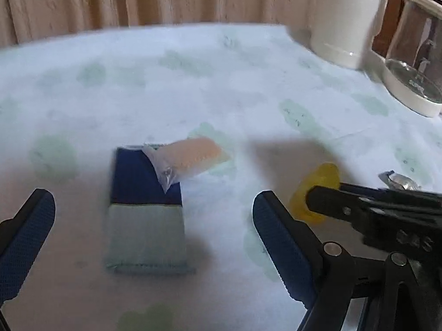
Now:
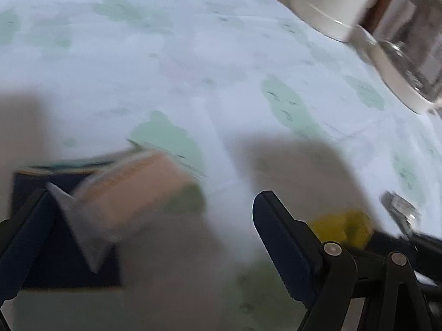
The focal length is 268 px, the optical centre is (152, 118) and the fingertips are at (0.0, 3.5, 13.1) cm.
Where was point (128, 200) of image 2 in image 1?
[188, 154]
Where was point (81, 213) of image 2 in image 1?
[159, 162]
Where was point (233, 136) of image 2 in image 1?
[256, 136]
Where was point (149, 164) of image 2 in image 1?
[200, 141]
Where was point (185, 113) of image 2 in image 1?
[223, 123]
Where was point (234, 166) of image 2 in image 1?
[257, 152]
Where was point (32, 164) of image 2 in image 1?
[127, 145]
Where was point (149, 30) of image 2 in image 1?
[198, 74]
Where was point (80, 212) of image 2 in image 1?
[159, 161]
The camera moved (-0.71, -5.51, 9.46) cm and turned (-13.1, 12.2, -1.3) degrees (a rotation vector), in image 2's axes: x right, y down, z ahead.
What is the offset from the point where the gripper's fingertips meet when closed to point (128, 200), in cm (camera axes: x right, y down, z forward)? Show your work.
Match in image 1: (188, 154)
Lens distortion: small
Corrected for the turn = (188, 154) rotated by (13.1, -12.2, 1.3) degrees = (130, 92)
Parallax in y = 92 − 200 = -108 px
Pixels from centre = 92 − 118 = -26 px
Depth = (focal length × move down − pixels from centre × move ahead) ÷ parallax = (268 × (-5.51) − (-26) × 9.46) ÷ (-108) = (-1476.68 − (-245.96)) ÷ (-108) = -1230.72 ÷ (-108) = 11.4 cm
Right of the camera = (x − centre x) × depth ÷ focal length = (128 − 152) × 11.4 ÷ 268 = -1.0 cm
Down from the camera = (y − centre y) × depth ÷ focal length = (200 − 118) × 11.4 ÷ 268 = 3.5 cm
From the fingertips = (right, down, depth) − fingertips = (-1.0, 3.5, 11.4) − (0.0, 3.5, 13.1) = (-1.0, 0.0, -1.7) cm
Would the fingertips close on that exact spot? yes
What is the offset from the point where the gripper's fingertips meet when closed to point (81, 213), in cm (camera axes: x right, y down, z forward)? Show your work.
Match in image 1: (159, 162)
Lens distortion: small
Corrected for the turn = (159, 162) rotated by (13.1, -12.2, 1.3) degrees = (101, 100)
Parallax in y = 100 − 213 = -113 px
Pixels from centre = 100 − 118 = -18 px
Depth = (focal length × move down − pixels from centre × move ahead) ÷ parallax = (268 × (-5.51) − (-18) × 9.46) ÷ (-113) = (-1476.68 − (-170.28)) ÷ (-113) = -1306.4 ÷ (-113) = 11.6 cm
Right of the camera ≈ -3.3 cm
Down from the camera ≈ 4.5 cm
From the fingertips = (right, down, depth) − fingertips = (-3.3, 4.5, 11.6) − (0.0, 3.5, 13.1) = (-3.3, 1.0, -1.5) cm
Would the fingertips close on that exact spot? maybe
